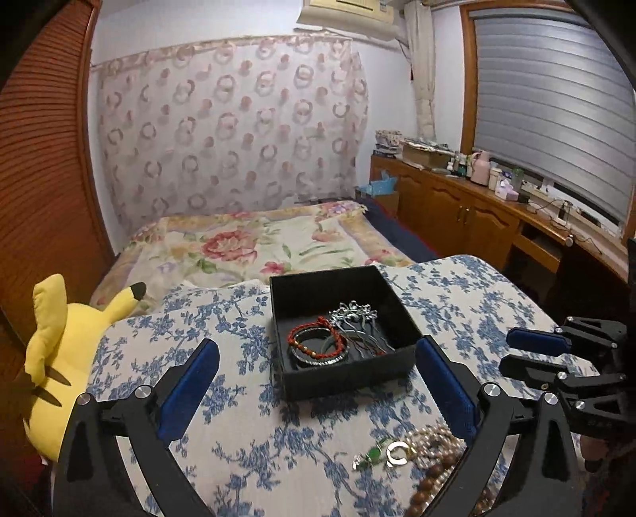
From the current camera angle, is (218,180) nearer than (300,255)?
No

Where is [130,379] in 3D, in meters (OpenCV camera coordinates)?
(-0.214, 0.124, 0.196)

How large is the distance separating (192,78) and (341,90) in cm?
122.8

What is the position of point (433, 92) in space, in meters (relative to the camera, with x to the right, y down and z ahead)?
(1.009, -1.571, 1.547)

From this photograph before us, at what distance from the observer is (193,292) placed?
0.645m

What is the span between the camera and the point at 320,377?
0.184 m

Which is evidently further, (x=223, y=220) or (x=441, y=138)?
(x=441, y=138)

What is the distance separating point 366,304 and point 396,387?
0.120m

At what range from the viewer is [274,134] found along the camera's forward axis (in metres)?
1.727

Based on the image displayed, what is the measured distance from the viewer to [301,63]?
144.3 cm

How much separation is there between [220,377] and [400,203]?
1938 mm

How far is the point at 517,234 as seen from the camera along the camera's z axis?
974 mm

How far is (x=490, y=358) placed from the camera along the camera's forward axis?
233 mm

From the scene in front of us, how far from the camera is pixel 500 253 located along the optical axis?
109.8 cm

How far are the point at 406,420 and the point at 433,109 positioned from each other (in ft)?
7.613

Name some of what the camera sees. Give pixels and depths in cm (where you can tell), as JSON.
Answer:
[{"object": "silver hair comb", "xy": [354, 312], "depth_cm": 29.2}, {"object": "yellow plush toy", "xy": [60, 358]}, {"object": "black open box", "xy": [314, 382], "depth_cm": 18.7}, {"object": "green-stone pendant", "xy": [376, 455], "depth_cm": 15.6}, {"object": "floral cover", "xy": [247, 247], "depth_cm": 102.4}, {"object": "red cord bracelet", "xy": [318, 342]}]

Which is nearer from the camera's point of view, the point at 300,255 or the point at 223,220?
the point at 300,255

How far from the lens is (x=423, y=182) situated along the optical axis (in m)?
1.583
